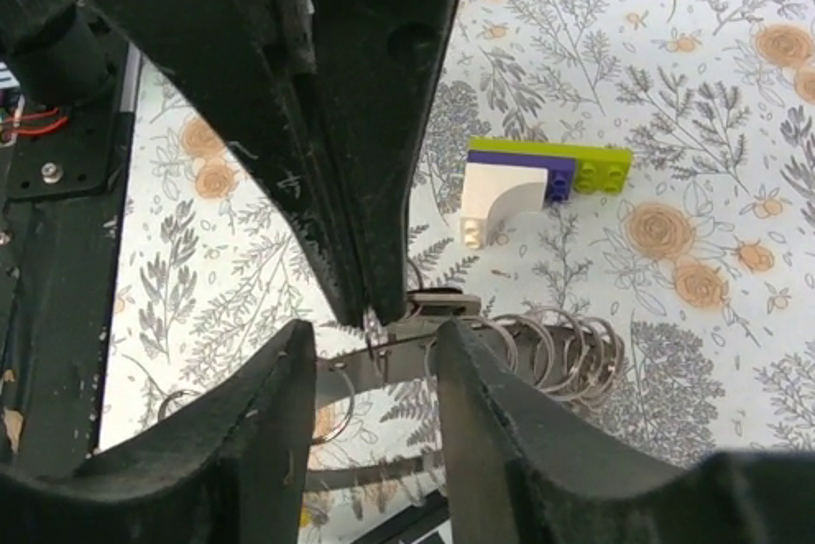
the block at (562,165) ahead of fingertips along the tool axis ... 221 millimetres
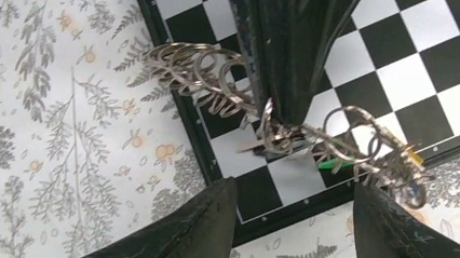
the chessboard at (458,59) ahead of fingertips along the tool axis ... 195 millimetres
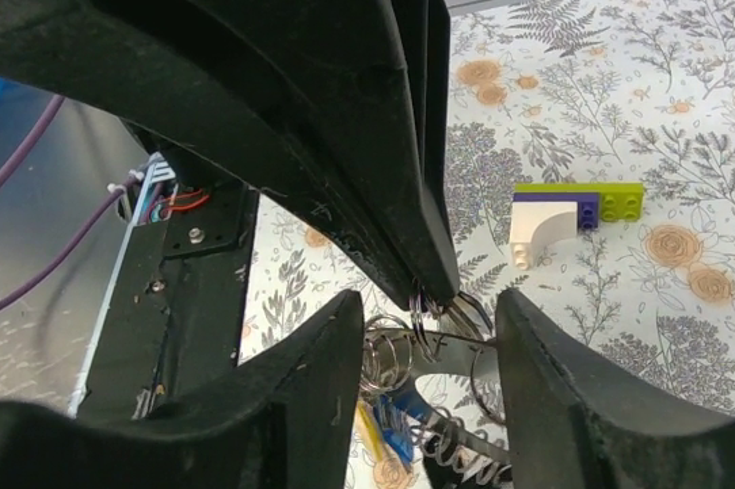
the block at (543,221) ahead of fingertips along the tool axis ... 199 millimetres
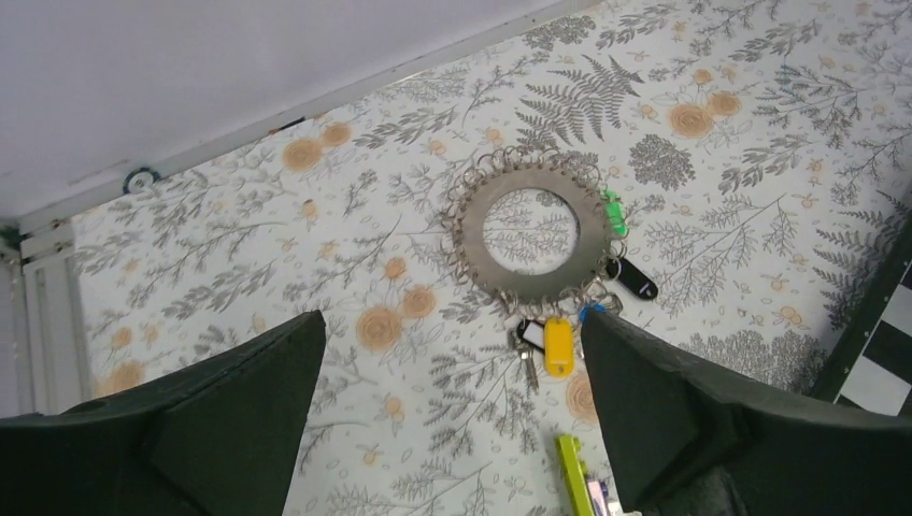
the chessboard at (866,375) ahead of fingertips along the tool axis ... 71 millimetres
